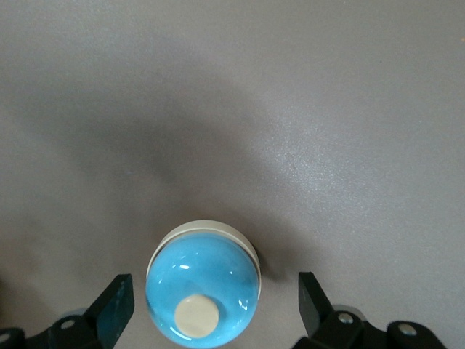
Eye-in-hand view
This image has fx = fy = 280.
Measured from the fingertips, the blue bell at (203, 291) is 38 mm away.
